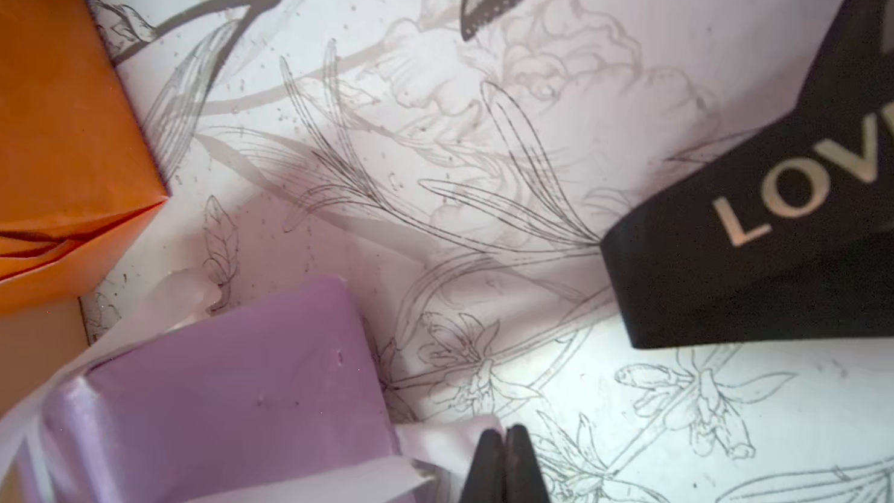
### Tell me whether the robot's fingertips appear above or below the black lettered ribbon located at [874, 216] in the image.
Below

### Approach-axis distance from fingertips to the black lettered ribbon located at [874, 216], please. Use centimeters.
About 0.6 cm

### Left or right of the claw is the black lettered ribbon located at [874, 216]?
Right

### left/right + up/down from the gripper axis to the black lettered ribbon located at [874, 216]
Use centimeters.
6.9 cm to the right and 5.5 cm up

